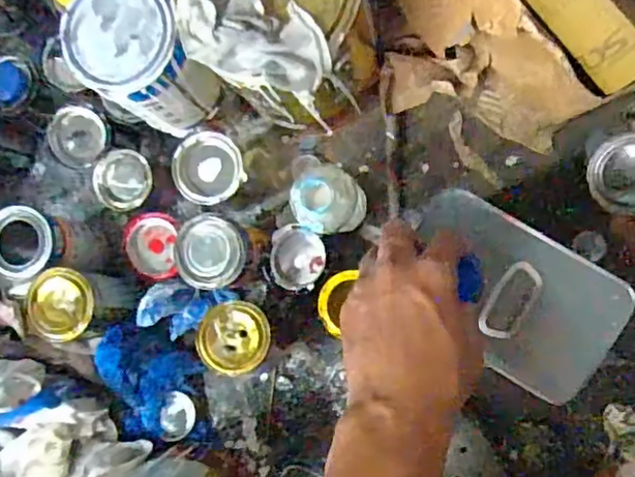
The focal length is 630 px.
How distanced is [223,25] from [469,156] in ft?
1.046

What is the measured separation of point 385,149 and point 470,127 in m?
0.098

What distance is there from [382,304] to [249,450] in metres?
0.437

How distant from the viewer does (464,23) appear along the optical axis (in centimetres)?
60.9

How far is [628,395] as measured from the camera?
0.659m

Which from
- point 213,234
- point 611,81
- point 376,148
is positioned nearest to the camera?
point 611,81

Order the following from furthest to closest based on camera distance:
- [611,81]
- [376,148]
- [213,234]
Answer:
[376,148] → [213,234] → [611,81]

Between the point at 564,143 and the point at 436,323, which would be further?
the point at 564,143

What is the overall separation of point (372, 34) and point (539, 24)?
21.4 centimetres

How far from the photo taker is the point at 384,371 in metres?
0.359

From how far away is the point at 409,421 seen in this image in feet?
1.090

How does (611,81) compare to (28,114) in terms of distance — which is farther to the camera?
(28,114)

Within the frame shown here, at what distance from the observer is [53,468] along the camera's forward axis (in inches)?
28.15

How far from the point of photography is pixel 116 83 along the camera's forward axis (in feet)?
1.936

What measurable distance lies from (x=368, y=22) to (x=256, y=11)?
0.632 feet

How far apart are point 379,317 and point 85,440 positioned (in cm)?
49.0

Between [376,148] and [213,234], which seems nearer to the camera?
[213,234]

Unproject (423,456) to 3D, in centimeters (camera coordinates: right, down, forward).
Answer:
(5.6, 11.4, 31.9)

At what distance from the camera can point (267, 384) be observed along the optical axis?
74.9cm

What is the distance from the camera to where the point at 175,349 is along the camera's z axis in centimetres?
73.8

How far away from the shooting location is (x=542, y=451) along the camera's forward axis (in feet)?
2.169

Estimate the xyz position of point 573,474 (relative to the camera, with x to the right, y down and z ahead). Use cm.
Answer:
(28.0, 25.8, 65.3)

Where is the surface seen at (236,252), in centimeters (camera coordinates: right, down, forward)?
(-7.9, 1.7, 64.3)
